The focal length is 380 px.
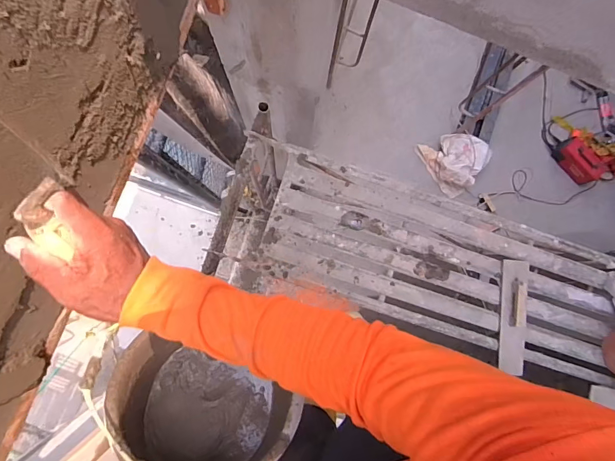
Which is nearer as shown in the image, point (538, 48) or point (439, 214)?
point (538, 48)

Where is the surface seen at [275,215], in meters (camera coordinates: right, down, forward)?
(-0.109, -0.051, 1.349)

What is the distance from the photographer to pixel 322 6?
3.089 feet

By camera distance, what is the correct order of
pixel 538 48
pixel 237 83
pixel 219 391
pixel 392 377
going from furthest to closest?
pixel 237 83
pixel 538 48
pixel 219 391
pixel 392 377

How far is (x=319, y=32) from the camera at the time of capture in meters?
1.061

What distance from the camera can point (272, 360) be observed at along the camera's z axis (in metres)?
0.367

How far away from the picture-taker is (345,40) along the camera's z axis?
260.6 cm

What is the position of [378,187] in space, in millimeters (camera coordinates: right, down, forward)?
(258, -154, 1352)

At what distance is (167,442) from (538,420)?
58.9 centimetres

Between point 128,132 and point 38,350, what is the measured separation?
440 mm

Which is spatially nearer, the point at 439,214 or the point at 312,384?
the point at 312,384

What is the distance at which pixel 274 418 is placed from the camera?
636 mm

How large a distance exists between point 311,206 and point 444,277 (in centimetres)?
54.0

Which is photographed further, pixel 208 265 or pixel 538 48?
pixel 208 265

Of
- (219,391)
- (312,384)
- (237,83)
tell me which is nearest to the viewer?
(312,384)

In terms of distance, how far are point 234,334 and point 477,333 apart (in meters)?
1.201

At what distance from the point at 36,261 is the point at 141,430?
0.429 meters

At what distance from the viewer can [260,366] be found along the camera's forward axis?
0.368m

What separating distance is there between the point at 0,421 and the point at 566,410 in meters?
0.867

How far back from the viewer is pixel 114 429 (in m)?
0.501

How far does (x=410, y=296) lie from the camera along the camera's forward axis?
4.355 ft

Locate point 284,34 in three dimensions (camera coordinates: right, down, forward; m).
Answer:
(-0.064, -0.573, 1.118)

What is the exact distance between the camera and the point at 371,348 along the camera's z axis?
359mm
